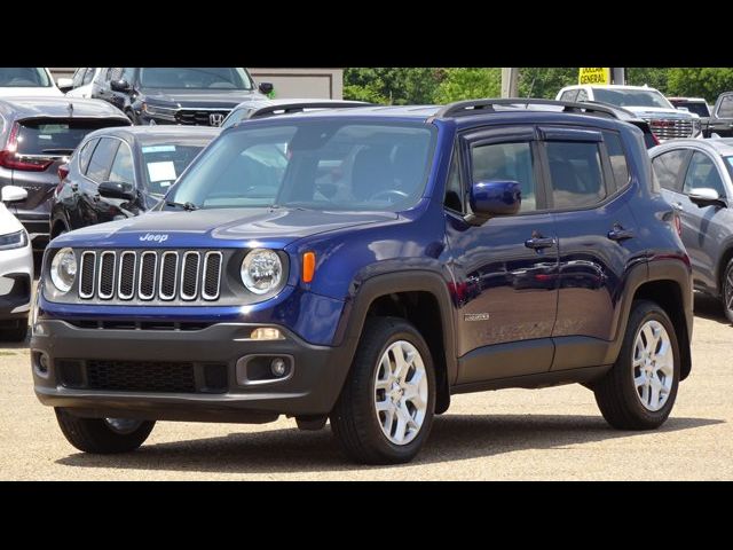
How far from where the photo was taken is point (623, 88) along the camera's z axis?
3553cm

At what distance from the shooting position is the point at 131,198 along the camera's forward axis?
1356 cm

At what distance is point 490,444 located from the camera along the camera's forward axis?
32.9 feet

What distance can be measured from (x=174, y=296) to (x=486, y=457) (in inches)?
75.3

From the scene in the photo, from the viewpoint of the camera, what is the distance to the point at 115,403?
8656mm

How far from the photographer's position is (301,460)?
9.16m

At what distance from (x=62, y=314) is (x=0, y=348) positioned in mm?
7163

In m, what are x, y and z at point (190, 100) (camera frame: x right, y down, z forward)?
(-2.29, -2.28, 23.33)

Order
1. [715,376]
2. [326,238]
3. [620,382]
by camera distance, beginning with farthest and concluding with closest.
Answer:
[715,376], [620,382], [326,238]

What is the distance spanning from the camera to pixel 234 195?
9.72 meters

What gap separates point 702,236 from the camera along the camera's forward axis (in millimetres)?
19141

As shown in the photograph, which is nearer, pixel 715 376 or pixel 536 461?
pixel 536 461

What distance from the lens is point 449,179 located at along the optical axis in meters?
9.48

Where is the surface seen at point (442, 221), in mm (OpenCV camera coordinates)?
(394, -275, 9250)

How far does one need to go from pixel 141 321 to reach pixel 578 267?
111 inches

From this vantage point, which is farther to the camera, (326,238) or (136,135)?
(136,135)

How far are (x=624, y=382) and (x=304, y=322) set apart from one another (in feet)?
9.75

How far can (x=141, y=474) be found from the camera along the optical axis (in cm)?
850

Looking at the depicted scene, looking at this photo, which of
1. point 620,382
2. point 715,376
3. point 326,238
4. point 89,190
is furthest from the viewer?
point 89,190

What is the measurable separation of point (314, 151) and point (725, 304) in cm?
1013

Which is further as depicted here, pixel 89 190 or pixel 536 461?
pixel 89 190

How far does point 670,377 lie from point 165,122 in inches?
533

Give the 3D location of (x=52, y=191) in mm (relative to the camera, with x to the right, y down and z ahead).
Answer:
(-3673, -970, 20906)
